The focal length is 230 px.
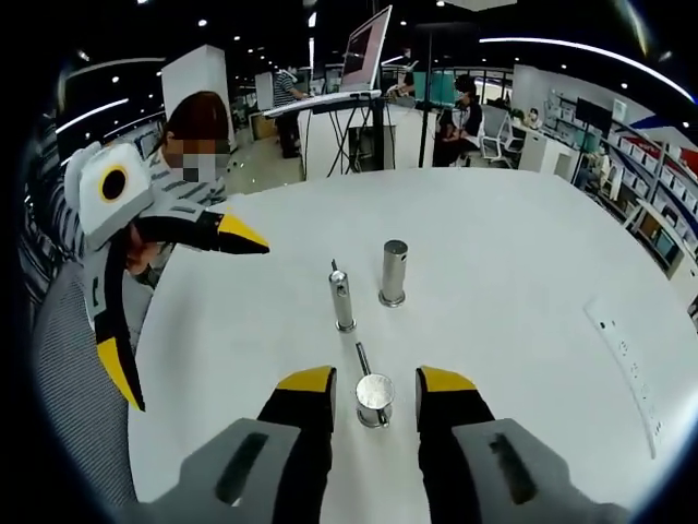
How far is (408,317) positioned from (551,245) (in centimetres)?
29.7

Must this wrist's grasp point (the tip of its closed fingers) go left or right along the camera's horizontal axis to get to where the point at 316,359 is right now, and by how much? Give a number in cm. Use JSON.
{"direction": "left", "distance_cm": 4.3}

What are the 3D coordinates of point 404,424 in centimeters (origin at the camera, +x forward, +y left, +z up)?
(14.1, -3.0, -11.7)

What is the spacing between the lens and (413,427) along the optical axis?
0.14m

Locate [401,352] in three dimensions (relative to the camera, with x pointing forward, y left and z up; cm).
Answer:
(18.7, -3.3, -7.3)

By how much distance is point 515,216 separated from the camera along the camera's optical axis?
1.152ft

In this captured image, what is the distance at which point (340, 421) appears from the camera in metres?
0.14

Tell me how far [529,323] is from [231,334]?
0.31 meters

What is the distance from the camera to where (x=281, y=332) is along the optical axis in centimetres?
20.2

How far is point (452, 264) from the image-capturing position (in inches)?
10.37

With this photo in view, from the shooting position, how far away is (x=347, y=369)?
17.7 centimetres

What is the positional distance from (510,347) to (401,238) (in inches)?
7.50

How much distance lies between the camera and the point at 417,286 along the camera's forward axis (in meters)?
0.24

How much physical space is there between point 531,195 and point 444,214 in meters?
0.30

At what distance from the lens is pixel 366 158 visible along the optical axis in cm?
225.4

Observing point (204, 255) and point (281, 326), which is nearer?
point (281, 326)

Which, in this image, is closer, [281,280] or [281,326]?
[281,326]

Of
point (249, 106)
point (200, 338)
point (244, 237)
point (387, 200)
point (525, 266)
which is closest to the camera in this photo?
point (244, 237)

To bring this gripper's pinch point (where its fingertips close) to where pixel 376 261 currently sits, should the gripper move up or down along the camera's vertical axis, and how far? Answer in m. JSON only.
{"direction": "up", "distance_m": 0.068}

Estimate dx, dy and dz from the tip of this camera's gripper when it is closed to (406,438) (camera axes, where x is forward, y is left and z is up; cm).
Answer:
(0.7, -2.7, -6.3)

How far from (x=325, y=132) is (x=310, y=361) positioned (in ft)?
6.36

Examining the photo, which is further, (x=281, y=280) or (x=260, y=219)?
(x=260, y=219)

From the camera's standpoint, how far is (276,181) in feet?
7.61

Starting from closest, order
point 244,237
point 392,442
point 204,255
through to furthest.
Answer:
point 392,442, point 244,237, point 204,255

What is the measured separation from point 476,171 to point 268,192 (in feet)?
1.62

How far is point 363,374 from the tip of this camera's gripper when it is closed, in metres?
0.05

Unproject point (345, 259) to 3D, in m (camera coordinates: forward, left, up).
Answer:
(0.273, 0.021, 0.009)
